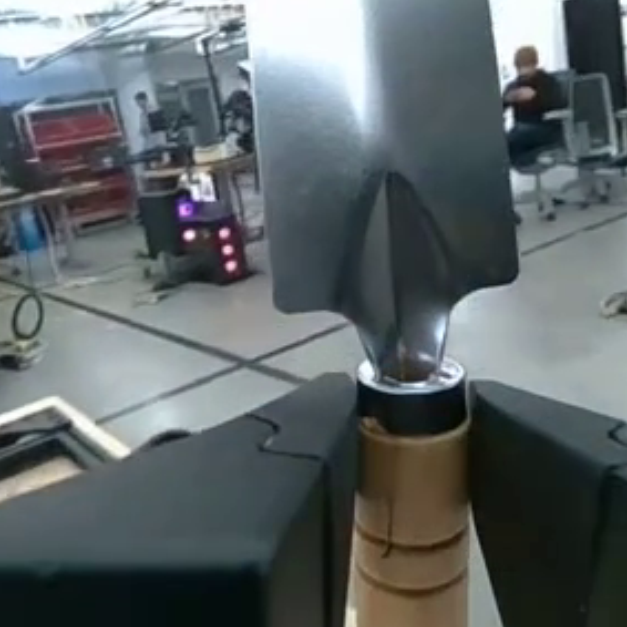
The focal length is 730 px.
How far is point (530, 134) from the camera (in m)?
5.098
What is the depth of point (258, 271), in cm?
507.2
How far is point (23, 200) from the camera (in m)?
5.110
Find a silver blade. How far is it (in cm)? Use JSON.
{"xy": [379, 140], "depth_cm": 9.5}
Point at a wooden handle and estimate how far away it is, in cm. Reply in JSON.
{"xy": [410, 515], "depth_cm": 9.4}
